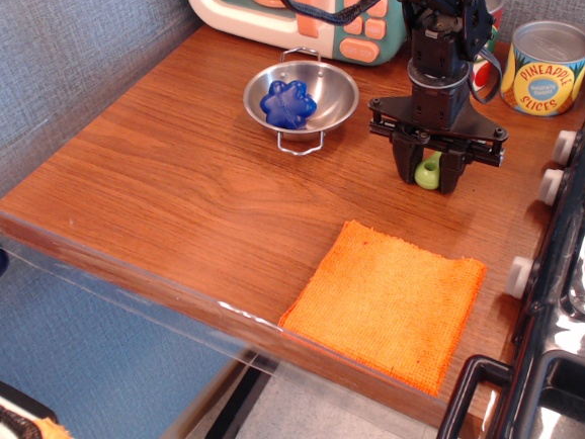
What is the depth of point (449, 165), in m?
0.45
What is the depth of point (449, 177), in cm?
45.8
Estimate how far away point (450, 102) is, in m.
0.41
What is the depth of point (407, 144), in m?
0.45
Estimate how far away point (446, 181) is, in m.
0.46
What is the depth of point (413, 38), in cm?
39.0
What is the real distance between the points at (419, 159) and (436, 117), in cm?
7.1
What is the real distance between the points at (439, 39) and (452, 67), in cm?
2.2
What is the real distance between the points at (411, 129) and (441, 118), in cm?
4.0
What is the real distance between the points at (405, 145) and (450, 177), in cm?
4.2
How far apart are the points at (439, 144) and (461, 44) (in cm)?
8.7
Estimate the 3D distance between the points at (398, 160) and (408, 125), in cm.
3.1
